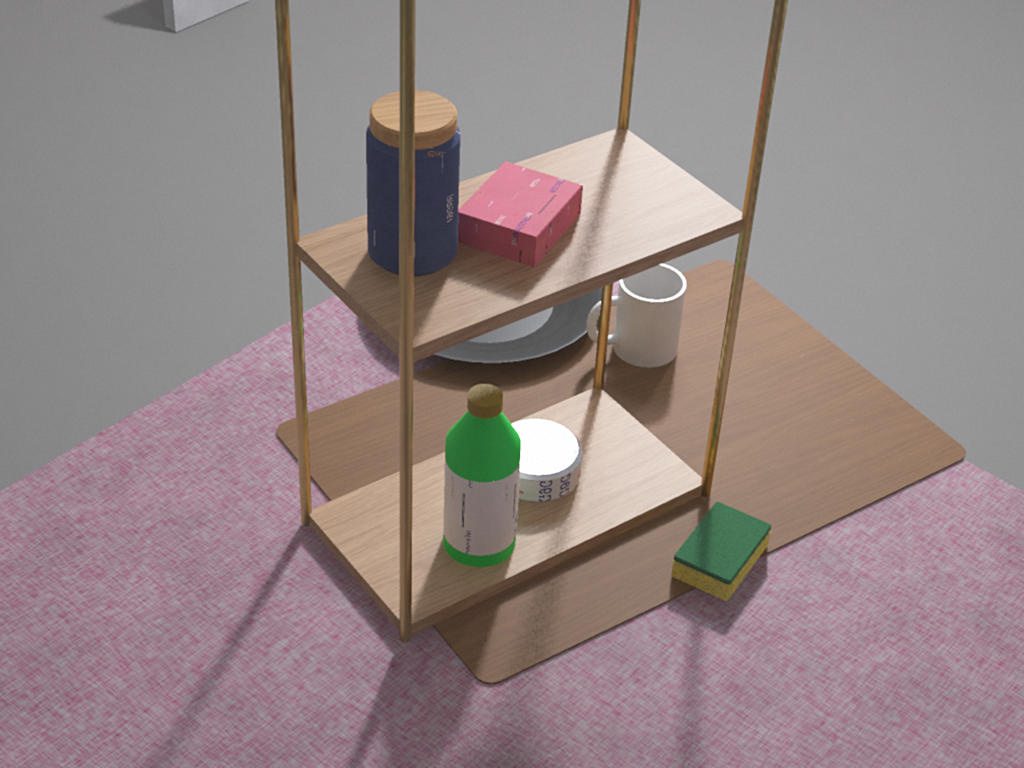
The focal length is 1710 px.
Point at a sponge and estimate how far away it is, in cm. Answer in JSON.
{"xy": [721, 550], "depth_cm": 152.9}
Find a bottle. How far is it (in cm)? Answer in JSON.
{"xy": [481, 482], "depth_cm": 145.4}
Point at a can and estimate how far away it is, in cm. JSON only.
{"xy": [547, 460], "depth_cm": 157.9}
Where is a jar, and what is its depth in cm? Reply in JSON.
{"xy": [429, 182], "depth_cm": 128.2}
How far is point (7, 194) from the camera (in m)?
3.128
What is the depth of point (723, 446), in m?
1.680
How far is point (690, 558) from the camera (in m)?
1.520
